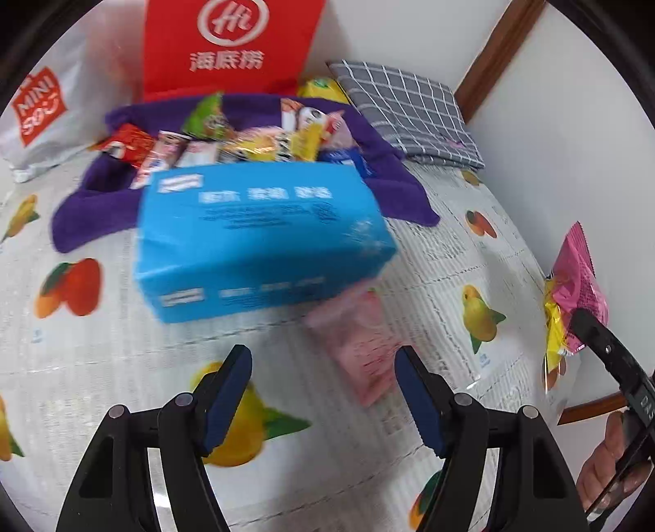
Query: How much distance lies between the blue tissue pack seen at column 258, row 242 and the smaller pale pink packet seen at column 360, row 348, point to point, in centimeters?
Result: 8.5 cm.
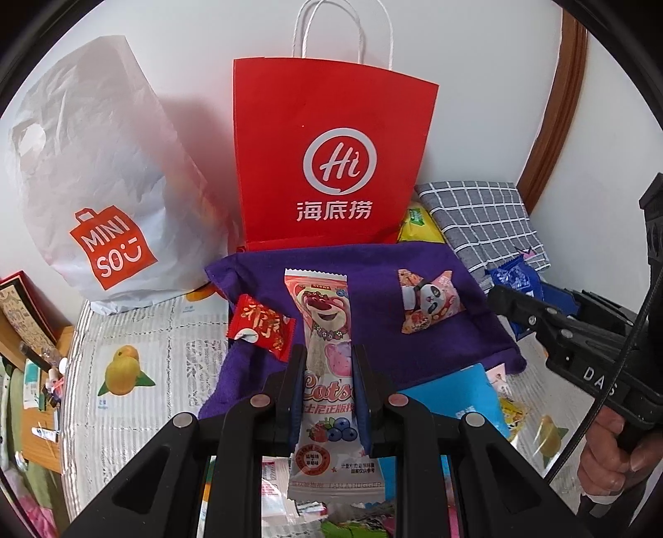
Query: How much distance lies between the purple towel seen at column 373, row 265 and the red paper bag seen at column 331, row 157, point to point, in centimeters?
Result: 16.7 cm.
